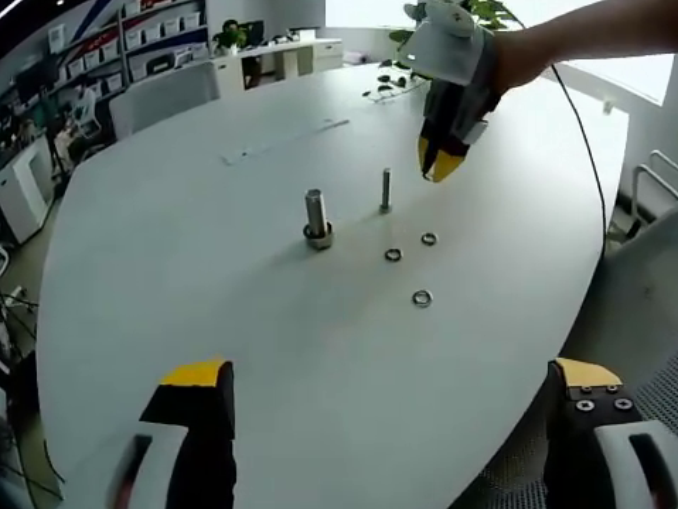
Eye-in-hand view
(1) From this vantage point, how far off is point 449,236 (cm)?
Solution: Approximately 34.1 centimeters.
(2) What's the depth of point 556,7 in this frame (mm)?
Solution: That's 1239 millimeters.
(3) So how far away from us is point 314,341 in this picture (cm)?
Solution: About 26.0 centimeters.
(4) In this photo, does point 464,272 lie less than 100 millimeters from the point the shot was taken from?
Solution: no
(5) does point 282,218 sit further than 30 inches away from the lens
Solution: no
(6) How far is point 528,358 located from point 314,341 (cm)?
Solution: About 19.5 centimeters apart.
